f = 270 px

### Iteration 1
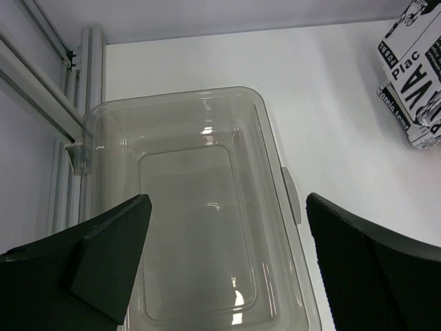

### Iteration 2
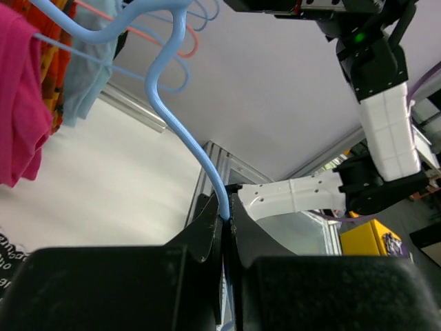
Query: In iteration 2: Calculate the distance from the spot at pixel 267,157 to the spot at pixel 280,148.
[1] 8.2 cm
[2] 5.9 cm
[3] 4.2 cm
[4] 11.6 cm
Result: [2]
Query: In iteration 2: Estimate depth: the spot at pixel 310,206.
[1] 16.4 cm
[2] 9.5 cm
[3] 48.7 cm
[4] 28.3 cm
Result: [3]
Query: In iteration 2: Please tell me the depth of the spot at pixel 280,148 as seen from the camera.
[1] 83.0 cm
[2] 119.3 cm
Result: [1]
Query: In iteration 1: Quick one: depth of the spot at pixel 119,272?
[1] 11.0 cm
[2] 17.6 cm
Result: [1]
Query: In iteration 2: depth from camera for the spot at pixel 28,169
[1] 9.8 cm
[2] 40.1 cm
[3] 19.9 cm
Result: [2]
